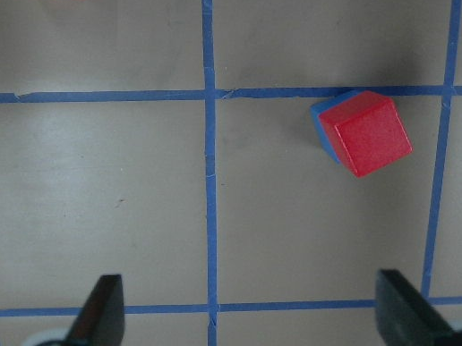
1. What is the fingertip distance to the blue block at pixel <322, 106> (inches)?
10.4 in
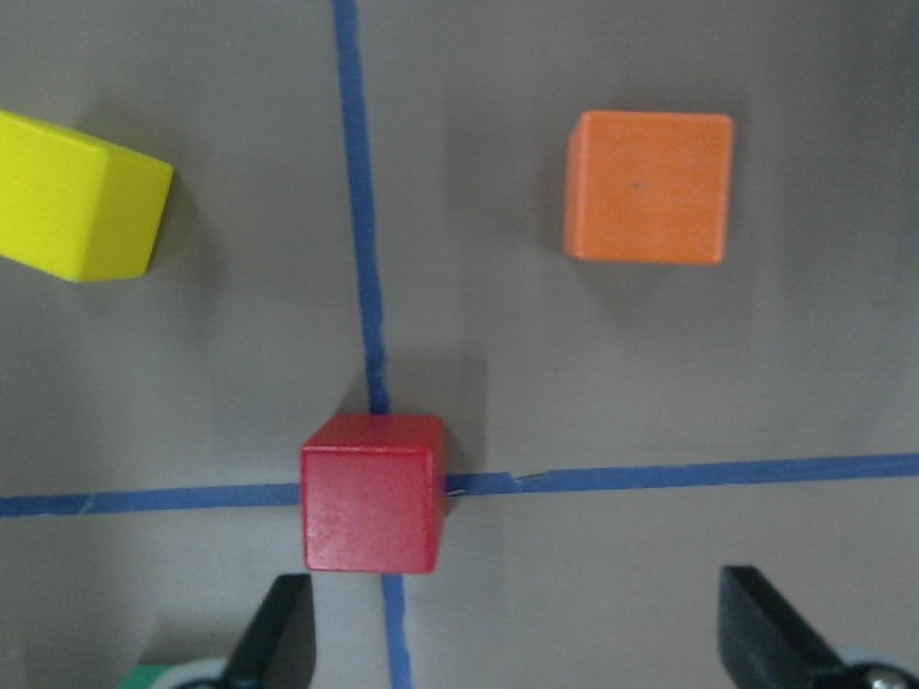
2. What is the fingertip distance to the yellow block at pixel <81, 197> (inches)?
7.7 in
